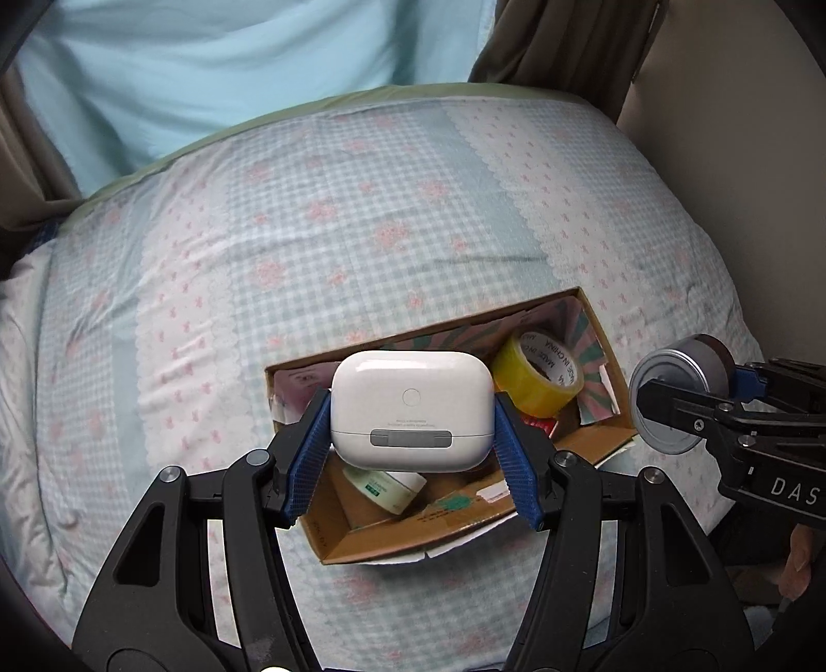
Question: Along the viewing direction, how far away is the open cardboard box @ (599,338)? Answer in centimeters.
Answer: 27.8 centimeters

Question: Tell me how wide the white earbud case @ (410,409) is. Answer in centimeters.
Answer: 5.5 centimeters

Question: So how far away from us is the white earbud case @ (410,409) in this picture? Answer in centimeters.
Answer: 9.9 centimeters

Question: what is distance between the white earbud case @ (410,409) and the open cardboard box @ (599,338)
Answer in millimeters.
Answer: 260 millimeters

